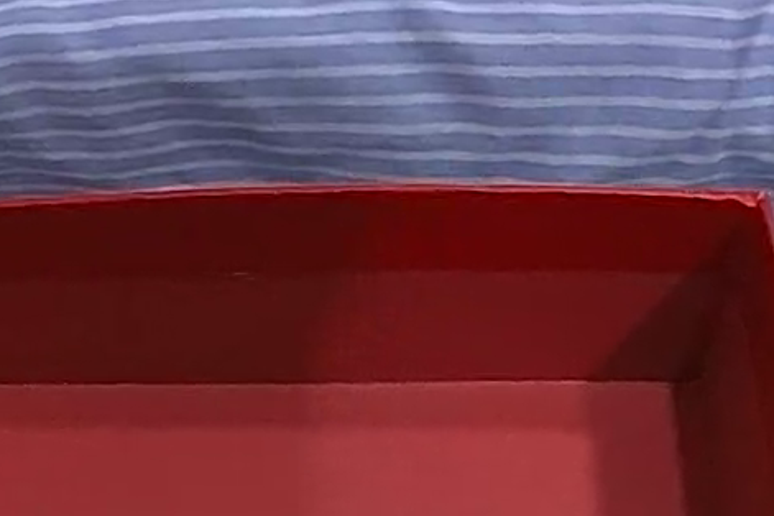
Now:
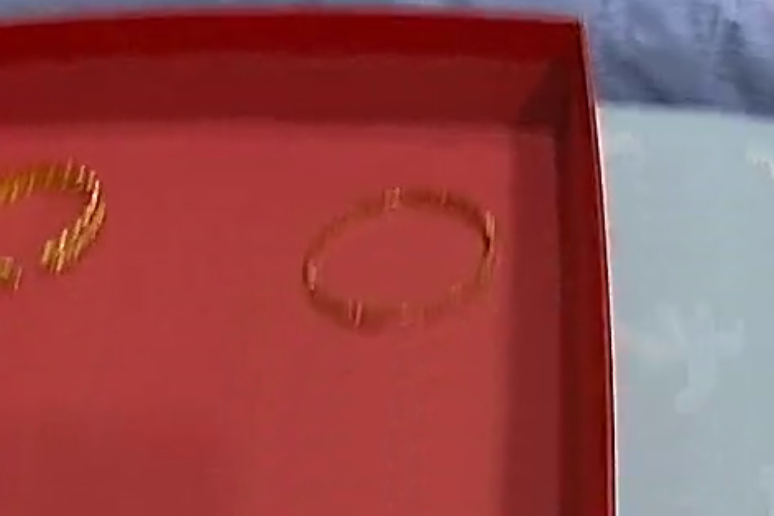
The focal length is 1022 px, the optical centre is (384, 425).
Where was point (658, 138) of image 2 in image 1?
out of view
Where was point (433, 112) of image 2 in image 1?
[422, 369]
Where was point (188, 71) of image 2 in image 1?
out of view
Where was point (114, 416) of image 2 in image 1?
out of view
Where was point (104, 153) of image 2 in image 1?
out of view
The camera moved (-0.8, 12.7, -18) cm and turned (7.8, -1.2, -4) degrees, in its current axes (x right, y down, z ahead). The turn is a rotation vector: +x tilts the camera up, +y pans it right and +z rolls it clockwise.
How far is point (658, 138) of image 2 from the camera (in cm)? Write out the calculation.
Match in image 1: out of view, so can't triangulate
Depth ≈ 35.5 cm
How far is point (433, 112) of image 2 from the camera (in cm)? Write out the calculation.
Match in image 1: (422, 369)
Lens distortion: too large to triangulate
Depth ≈ 35.4 cm
